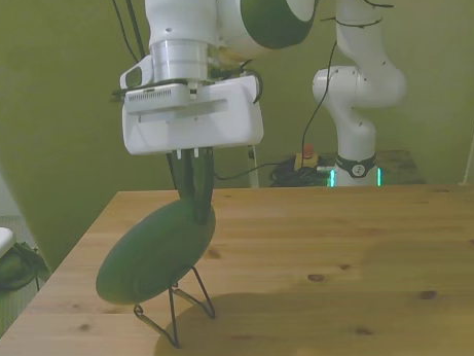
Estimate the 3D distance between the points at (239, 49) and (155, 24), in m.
0.111
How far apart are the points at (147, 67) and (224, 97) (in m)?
0.105
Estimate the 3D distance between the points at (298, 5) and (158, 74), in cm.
19.0
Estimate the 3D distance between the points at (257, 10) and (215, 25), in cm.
7.6
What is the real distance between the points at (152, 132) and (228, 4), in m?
0.191
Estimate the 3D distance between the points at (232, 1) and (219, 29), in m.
0.043
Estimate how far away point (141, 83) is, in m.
0.508
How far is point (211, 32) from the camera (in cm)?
50.5
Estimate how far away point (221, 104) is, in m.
0.488
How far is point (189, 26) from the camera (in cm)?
48.0
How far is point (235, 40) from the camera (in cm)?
53.2
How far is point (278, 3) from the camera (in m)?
0.475
